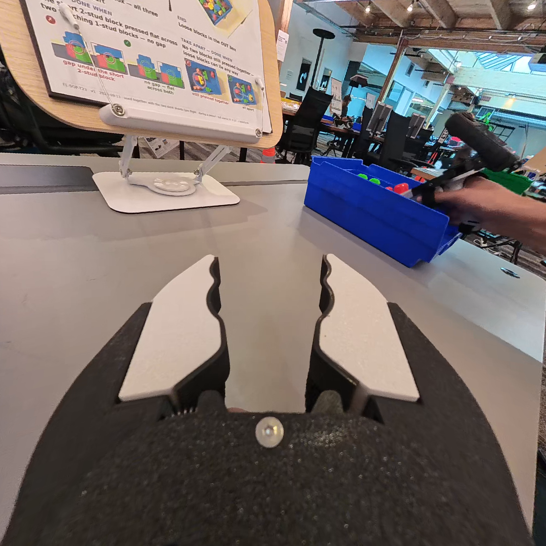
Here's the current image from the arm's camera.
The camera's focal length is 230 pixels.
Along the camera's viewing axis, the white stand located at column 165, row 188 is 40.9 centimetres out.
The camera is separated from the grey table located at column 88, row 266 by 24.4 centimetres.
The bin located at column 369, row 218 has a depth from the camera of 42.6 centimetres.
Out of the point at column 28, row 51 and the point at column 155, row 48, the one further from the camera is the point at column 155, row 48.
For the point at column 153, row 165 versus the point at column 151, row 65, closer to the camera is the point at column 151, row 65.
